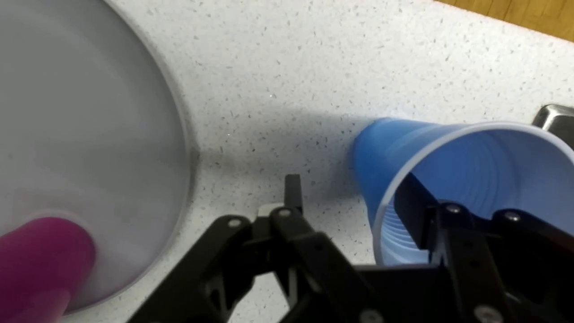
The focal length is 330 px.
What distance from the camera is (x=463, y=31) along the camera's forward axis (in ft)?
0.752

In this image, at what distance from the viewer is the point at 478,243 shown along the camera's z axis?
0.322 feet

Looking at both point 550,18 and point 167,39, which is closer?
point 167,39

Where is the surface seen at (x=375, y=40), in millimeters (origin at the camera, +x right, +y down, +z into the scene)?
(59, -83, 226)

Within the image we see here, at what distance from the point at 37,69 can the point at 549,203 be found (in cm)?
31.4

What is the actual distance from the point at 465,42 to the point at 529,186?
111mm

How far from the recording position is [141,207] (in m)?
0.244

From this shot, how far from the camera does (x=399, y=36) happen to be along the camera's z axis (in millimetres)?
226

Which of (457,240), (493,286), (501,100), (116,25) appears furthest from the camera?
(501,100)

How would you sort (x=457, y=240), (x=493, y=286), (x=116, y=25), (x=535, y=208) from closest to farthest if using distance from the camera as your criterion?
(x=493, y=286) < (x=457, y=240) < (x=535, y=208) < (x=116, y=25)

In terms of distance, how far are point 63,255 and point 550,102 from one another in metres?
0.369

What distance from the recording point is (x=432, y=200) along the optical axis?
136 millimetres

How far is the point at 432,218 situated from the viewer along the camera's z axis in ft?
0.429

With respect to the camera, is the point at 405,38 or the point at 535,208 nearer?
the point at 535,208

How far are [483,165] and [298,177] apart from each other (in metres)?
0.120

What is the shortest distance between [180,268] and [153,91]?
16.0cm

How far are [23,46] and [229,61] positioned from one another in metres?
0.129

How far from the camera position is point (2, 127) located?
0.726ft

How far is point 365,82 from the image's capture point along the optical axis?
0.234m

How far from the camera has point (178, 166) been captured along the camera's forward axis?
23.7 cm

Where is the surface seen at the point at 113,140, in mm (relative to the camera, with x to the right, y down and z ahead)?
(-123, -15, 230)

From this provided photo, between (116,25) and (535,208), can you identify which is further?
(116,25)

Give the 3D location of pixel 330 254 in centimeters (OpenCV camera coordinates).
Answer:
(1.2, 2.7, 9.4)
